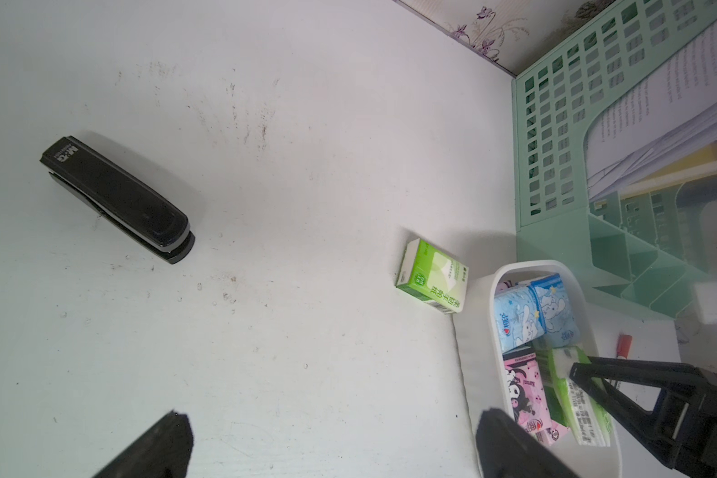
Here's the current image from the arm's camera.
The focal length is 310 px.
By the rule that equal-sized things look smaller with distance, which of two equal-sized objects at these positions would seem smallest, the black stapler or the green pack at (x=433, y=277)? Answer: the green pack
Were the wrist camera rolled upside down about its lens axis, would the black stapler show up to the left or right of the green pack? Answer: right
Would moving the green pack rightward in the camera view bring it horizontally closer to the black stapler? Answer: no
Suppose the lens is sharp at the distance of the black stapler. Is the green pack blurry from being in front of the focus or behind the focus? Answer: behind the focus
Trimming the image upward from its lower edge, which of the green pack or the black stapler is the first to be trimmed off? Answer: the green pack
